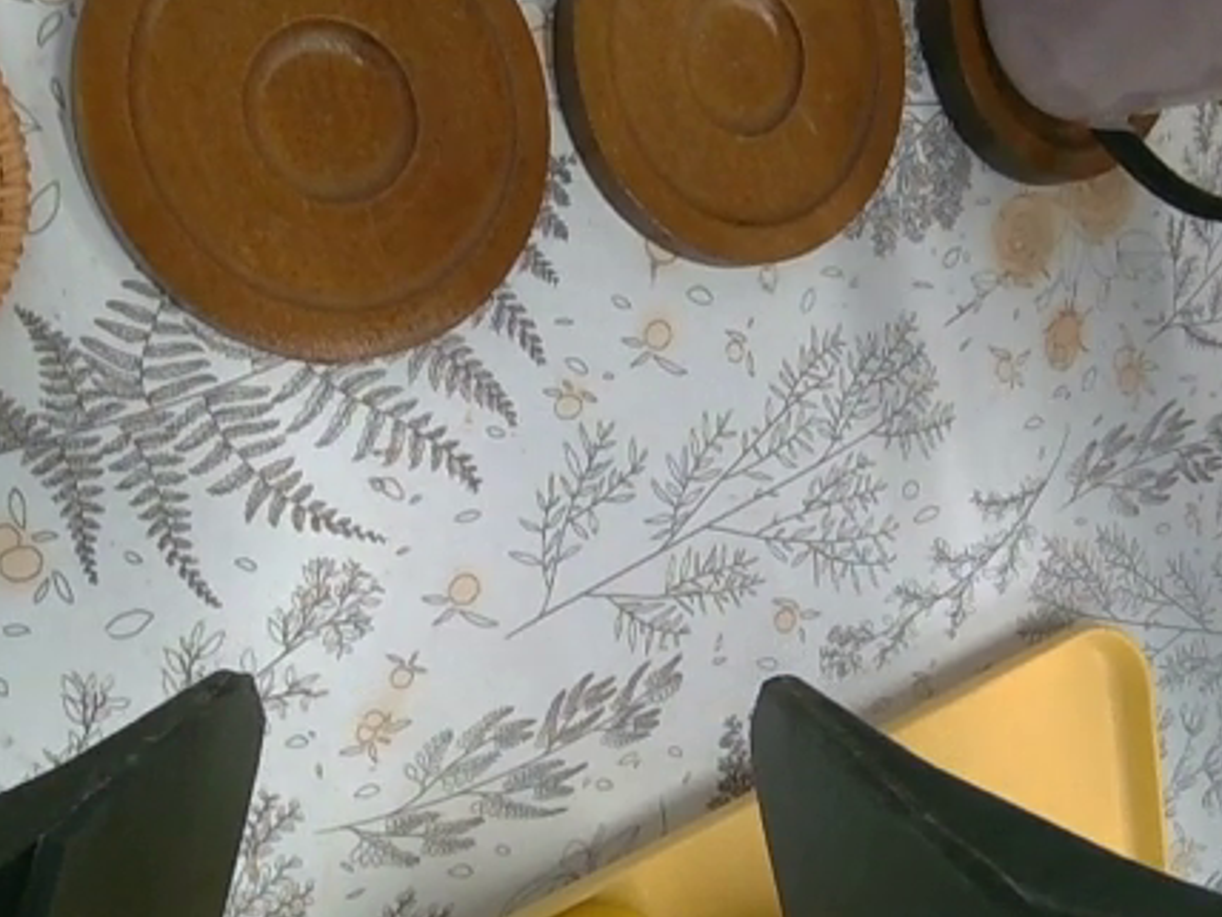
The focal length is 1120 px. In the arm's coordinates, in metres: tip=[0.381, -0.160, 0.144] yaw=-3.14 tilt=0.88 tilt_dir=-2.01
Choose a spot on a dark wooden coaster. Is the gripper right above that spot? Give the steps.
Dark wooden coaster: pixel (309, 89)
Spot straight below the gripper: (256, 583)
Offset right in the picture: about 0.011 m
Offset up in the picture: about 0.113 m
Picture right, in the arm's axes = (cos(yaw), sin(yaw)) = (cos(-3.14), sin(-3.14)) = (-1.000, -0.002)
Picture up, in the arm's axes = (-sin(yaw), cos(yaw)) = (0.002, -1.000)
Move = offset right * picture right + offset up * picture up = 0.011 * (-1.000, -0.002) + 0.113 * (0.002, -1.000) = (-0.011, -0.113) m
Target = tip + move = (0.381, -0.160) + (-0.011, -0.113) = (0.370, -0.273) m
Distance to move = sqrt((-0.011)^2 + (-0.113)^2) = 0.114 m
Lined up (within 0.02 m)? 0.114 >= 0.02, so no
